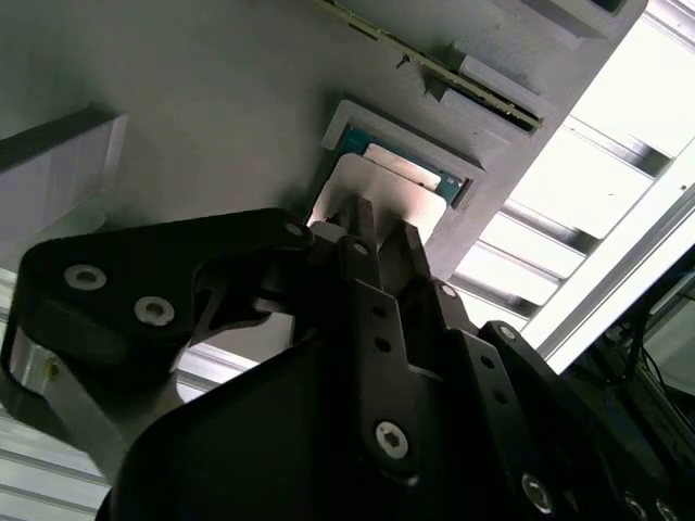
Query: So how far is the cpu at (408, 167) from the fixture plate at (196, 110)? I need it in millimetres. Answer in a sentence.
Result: They're about 79 mm apart.
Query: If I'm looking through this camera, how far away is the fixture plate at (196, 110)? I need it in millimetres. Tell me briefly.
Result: Depth: 153 mm.
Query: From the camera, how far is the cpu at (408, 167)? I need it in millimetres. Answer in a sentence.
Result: That's 149 mm.
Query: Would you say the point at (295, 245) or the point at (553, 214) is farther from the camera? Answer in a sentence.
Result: The point at (553, 214) is further.
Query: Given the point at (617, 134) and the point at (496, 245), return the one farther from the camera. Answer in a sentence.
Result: I think the point at (496, 245).
